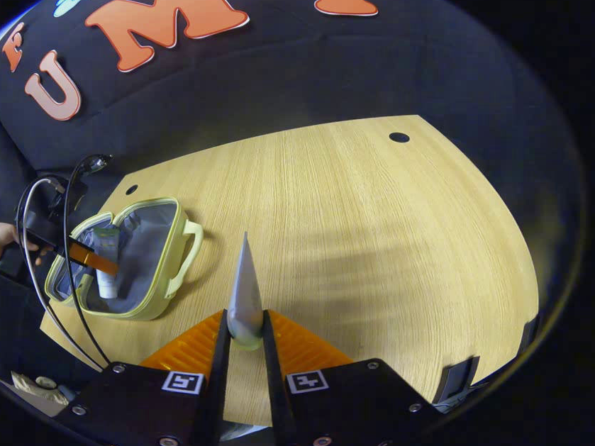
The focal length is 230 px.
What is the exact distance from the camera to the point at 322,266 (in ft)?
1.184

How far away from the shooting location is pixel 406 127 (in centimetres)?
57.2

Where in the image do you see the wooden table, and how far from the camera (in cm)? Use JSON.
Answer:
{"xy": [353, 225], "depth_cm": 40.3}

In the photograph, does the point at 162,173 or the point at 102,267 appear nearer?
the point at 102,267

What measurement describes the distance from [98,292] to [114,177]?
0.620m

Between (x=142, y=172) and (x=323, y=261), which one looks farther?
(x=142, y=172)

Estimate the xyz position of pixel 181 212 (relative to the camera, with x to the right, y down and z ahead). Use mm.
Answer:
(-214, -22, 387)

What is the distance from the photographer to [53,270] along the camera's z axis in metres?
0.322

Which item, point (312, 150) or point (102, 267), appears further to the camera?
point (312, 150)

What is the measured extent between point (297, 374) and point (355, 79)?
642 mm

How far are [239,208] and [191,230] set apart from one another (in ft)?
0.406

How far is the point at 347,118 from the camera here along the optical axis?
59.3 centimetres

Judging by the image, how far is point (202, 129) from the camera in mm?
569

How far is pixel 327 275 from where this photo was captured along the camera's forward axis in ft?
1.142

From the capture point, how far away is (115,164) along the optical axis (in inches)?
24.29

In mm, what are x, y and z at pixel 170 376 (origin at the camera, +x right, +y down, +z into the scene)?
(-43, 69, 58)

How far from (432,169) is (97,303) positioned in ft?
2.570

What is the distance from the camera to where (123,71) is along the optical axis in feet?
1.059
